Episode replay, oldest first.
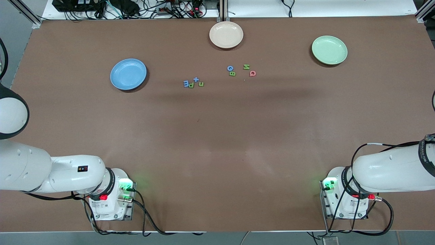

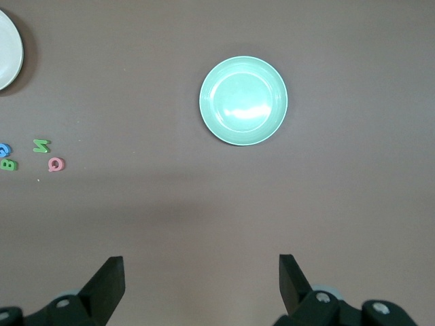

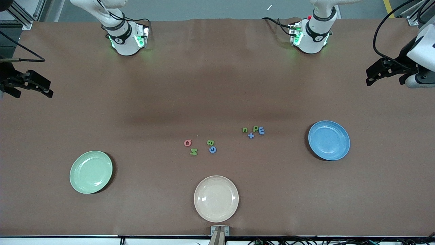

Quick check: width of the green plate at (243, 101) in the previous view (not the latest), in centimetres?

19.7 cm

